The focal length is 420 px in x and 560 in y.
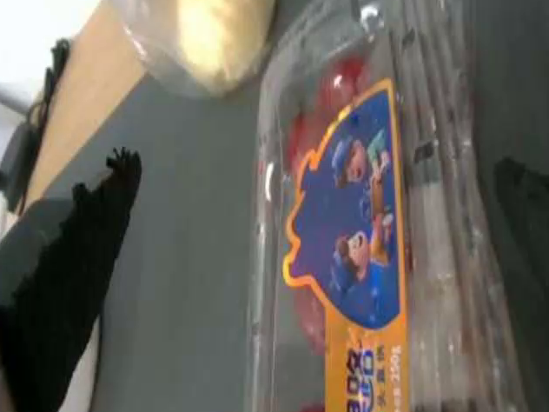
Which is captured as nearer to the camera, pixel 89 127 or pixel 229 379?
pixel 229 379

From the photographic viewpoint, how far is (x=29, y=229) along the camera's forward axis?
8.5 centimetres

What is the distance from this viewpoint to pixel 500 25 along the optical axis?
0.556ft

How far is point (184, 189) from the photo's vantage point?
12.24 inches

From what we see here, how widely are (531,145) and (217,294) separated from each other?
17.4 cm

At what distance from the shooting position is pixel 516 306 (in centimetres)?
14.2

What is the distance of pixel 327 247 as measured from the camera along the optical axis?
0.163 metres

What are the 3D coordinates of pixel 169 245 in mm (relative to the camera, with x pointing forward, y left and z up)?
(306, 74, -21)

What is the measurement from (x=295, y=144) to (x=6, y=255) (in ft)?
0.433

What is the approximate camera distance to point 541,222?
3.92 inches

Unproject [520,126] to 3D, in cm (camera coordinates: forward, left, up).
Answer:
(15.5, -9.2, 2.2)

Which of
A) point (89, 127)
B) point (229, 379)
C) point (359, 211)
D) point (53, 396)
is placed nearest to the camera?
point (53, 396)

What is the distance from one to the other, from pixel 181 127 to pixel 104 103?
0.755 ft

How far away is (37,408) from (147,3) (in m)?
0.236

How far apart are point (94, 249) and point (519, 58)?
0.159 meters

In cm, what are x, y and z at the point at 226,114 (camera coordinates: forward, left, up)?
(29.9, 3.4, 4.9)

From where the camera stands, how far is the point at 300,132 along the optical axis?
19.3 centimetres

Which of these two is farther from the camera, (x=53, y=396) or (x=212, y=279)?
(x=212, y=279)

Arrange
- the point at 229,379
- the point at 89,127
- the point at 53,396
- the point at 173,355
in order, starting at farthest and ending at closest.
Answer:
1. the point at 89,127
2. the point at 173,355
3. the point at 229,379
4. the point at 53,396

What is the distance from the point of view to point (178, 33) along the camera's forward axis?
28.1cm

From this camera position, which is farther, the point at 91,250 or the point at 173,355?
the point at 173,355

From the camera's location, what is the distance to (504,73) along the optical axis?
16.4cm

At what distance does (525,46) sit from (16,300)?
0.579ft
